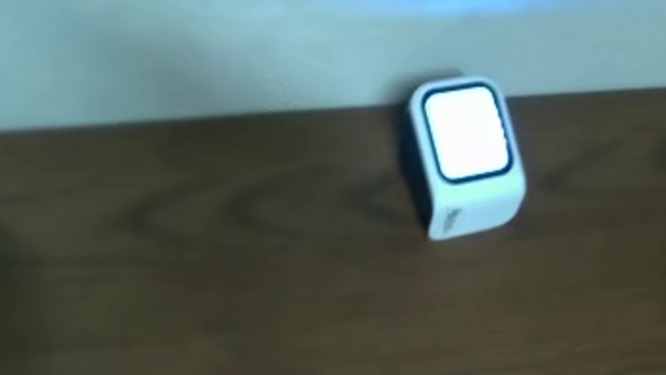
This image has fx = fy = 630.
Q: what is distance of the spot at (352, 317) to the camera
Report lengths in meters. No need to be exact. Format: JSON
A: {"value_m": 0.53}
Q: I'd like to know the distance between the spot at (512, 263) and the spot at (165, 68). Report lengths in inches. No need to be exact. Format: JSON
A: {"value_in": 14}
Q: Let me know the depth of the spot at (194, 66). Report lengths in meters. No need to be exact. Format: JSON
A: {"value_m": 0.55}
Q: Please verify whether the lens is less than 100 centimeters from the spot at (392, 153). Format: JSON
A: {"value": true}
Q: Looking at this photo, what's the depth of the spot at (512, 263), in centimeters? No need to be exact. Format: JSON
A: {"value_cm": 56}
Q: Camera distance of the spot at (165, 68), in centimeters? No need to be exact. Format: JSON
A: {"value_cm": 55}
